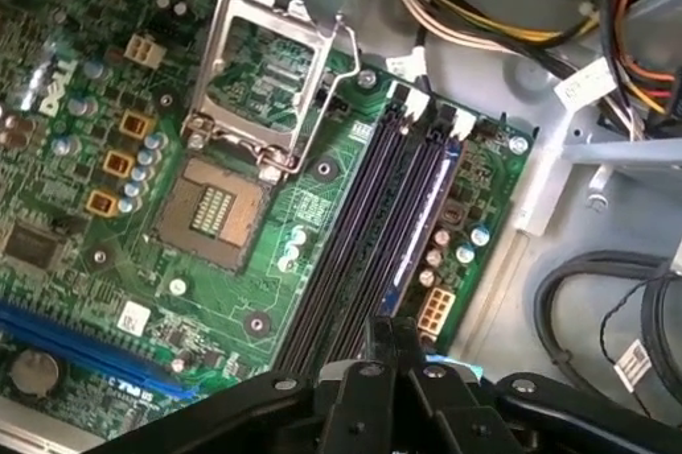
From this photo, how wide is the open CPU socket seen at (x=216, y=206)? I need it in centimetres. It measures about 4.0 cm.
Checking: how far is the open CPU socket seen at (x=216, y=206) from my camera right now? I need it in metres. The depth is 0.227 m.
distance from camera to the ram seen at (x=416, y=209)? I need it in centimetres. Close to 22.3 cm.
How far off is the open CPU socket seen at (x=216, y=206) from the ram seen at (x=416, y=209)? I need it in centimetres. Approximately 8.7 cm.
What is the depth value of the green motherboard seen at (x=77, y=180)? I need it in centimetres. It's 22.7 cm away.
